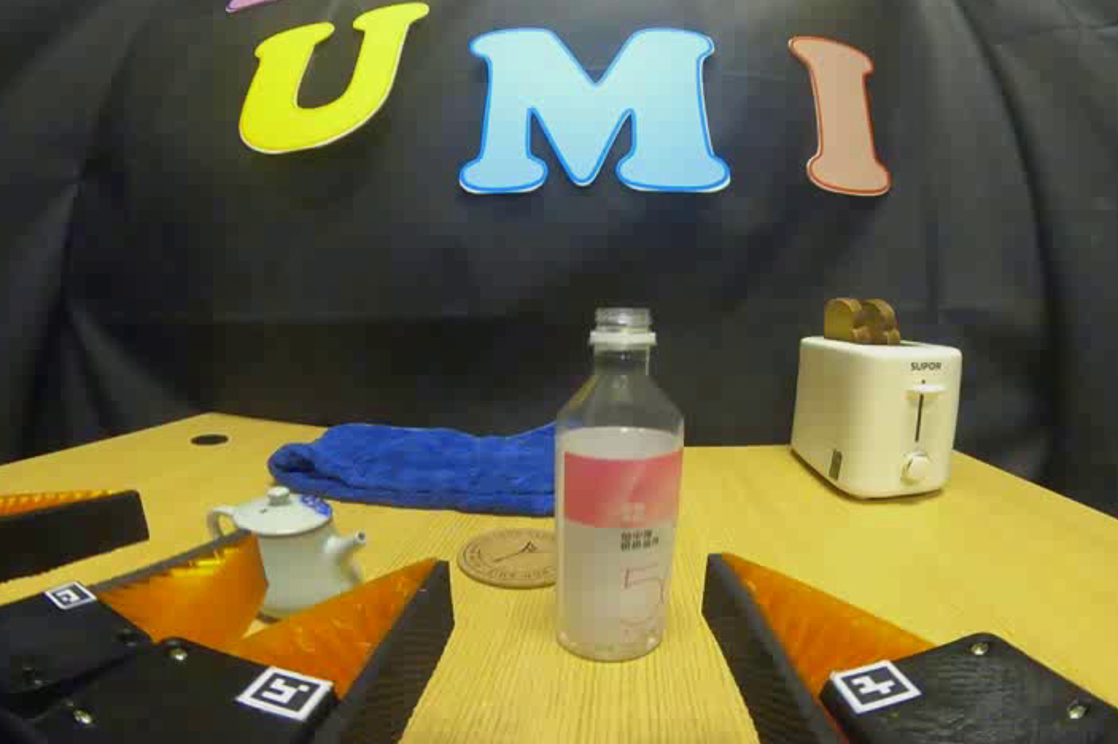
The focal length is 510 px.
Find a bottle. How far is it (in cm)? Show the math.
Pixel: (619, 512)
Opposite edges: (555, 485), (681, 485)
Apparent span = 681 − 555 = 126 px
True span ≈ 5.4 cm
Distance = focal length × true span / apparent span = 510 × 5.4 / 126 = 21.9 cm
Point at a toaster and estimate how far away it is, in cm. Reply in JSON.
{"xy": [875, 414], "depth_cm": 38.7}
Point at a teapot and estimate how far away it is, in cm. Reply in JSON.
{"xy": [293, 547], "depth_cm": 22.2}
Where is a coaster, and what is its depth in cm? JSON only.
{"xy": [509, 555], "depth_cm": 33.4}
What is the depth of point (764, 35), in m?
0.610
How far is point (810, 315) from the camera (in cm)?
62.0
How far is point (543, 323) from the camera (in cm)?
65.1
